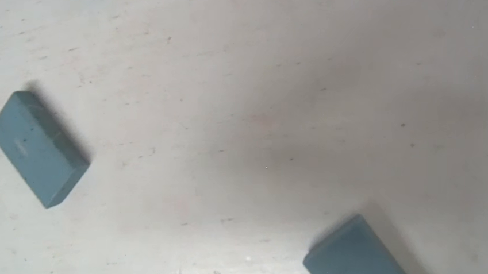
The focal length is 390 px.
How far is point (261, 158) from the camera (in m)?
0.14
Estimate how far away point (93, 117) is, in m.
0.17
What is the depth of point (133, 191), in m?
0.16
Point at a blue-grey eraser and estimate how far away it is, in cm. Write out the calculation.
Location: (50, 164)
Opposite edges: (4, 106), (71, 189)
Apparent size = √((71 - 4)² + (189 - 106)²) = 107 px
True size ≈ 4.6 cm
Distance from the camera = focal length · true size / apparent size = 390 · 4.6 / 107 = 16.8 cm
